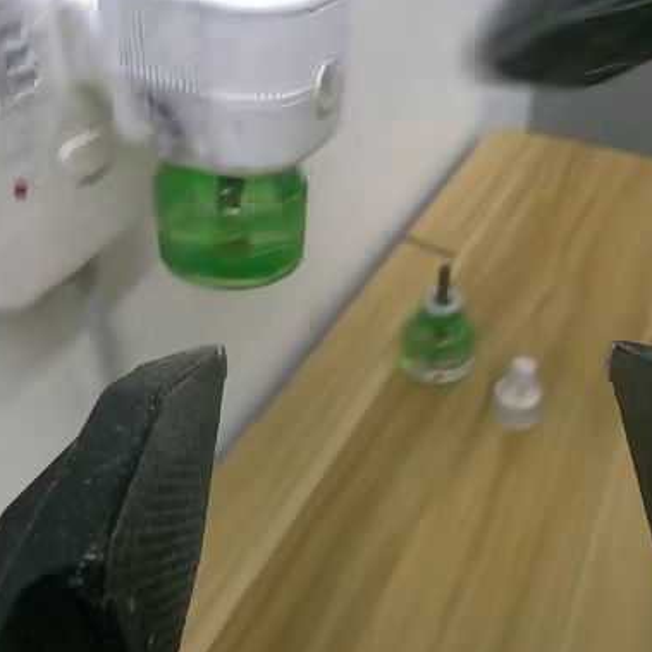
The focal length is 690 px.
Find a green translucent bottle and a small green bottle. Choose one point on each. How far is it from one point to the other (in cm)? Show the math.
Green translucent bottle: at (233, 231), depth ≈ 18.4 cm
Small green bottle: at (439, 334), depth ≈ 40.1 cm
Offset in the image plane ≈ 8.7 cm
Depth offset = 40.1 - 18.4 = 21.7 cm
Total distance = √(offset in the image plane² + depth offset²) = √(8.7² + 21.7²) = 23.4 cm
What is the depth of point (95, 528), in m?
0.059
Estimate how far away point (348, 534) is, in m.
0.339
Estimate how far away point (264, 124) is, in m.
0.160
